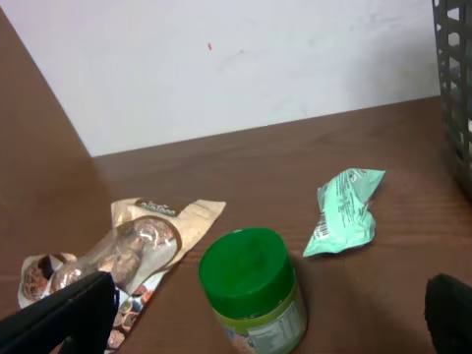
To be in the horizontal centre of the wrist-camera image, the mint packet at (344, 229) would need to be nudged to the left.
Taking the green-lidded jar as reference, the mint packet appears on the right side in the photo.
